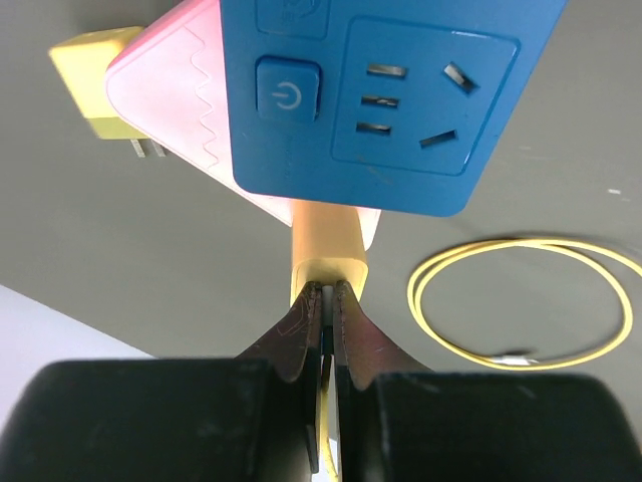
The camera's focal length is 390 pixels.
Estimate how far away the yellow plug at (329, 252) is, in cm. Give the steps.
Real span: about 2.7 cm
Edge pixels: (292, 252), (365, 252)
Span in the image = 365 - 292 = 73 px
Distance from the camera = focal length * real span / span in the image = 390 * 2.7 / 73 = 14.4 cm
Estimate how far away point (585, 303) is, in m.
0.221
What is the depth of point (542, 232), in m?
0.195
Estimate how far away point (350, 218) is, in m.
0.150
